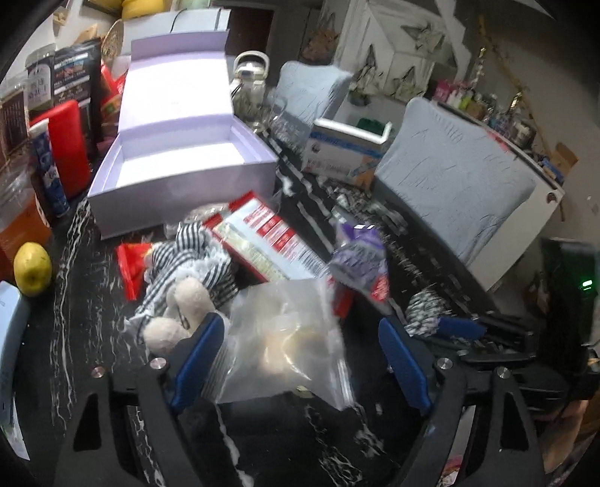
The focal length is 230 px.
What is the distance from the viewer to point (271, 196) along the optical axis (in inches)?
11.07

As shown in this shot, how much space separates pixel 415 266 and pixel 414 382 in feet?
0.727

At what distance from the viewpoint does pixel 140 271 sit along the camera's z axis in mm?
152

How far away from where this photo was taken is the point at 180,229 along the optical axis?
0.152 meters

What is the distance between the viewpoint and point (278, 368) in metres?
0.099

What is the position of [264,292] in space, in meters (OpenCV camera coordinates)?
(-0.020, 0.023, 0.132)

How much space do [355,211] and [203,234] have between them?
222mm

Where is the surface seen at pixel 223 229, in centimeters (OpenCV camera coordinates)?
(-5.6, -1.8, 16.3)

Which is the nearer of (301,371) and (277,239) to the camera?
(301,371)

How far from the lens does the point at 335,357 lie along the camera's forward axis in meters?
0.106

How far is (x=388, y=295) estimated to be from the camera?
219 millimetres

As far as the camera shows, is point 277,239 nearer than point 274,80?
Yes

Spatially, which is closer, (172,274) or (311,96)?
(172,274)

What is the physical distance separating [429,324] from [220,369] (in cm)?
18.2

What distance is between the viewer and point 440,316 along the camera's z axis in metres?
0.182

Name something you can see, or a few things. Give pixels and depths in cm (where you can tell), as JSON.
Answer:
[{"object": "clear plastic bag", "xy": [289, 338]}, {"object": "open lilac box", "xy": [179, 161], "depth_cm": 32.0}, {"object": "lemon", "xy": [33, 268]}, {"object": "red canister", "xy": [69, 146]}]

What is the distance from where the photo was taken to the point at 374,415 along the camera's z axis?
0.135 metres

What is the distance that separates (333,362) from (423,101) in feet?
2.427
